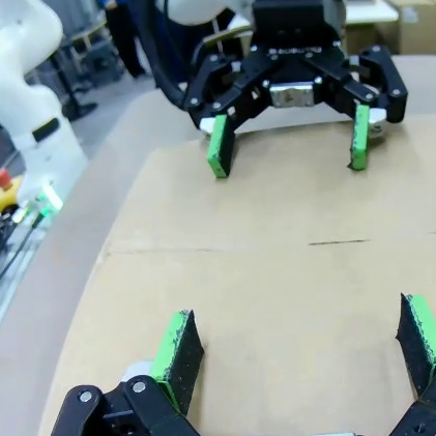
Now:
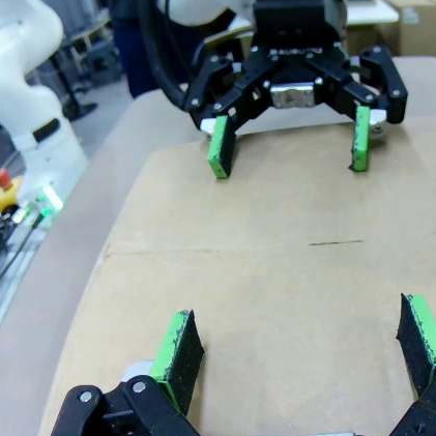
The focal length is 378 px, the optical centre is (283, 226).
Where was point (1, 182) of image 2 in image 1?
[1, 182]
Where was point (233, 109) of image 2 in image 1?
[232, 108]
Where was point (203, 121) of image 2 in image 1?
[202, 120]
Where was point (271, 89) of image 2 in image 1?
[271, 88]
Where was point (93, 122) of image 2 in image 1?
[93, 122]
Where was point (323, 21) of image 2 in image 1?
[322, 20]
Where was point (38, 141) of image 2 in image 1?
[38, 140]
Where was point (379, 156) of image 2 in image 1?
[378, 155]
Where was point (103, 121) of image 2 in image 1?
[102, 121]
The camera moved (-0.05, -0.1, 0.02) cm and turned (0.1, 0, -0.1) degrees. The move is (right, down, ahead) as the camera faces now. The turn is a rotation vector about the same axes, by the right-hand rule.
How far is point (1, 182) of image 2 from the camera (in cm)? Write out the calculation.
Same point in image 1: (1, 182)
Lens distortion: too large to triangulate
Estimated depth ≈ 68.3 cm
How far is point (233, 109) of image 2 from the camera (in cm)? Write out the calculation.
Same point in image 1: (232, 108)
Lens distortion: too large to triangulate
Estimated depth ≈ 25.4 cm
